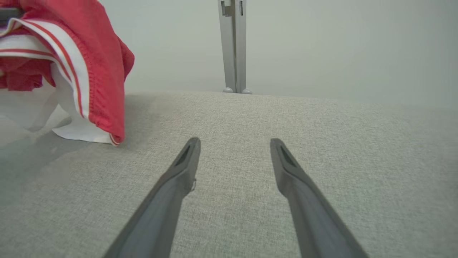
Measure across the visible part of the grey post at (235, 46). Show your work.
Actual size ~ 7.8 cm
Edges: (221, 47), (246, 46)
Apparent size = sqrt((246 - 221)**2 + (47 - 46)**2) = 25 px
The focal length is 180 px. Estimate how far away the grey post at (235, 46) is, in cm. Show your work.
Distance = focal length * actual size / apparent size = 180 * 7.8 / 25 = 56.2 cm
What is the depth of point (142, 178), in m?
0.18
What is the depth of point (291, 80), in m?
0.58
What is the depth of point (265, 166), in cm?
18.4
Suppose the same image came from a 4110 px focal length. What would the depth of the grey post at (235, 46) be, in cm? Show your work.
Distance = focal length * actual size / apparent size = 4110 * 7.8 / 25 = 1282.3 cm
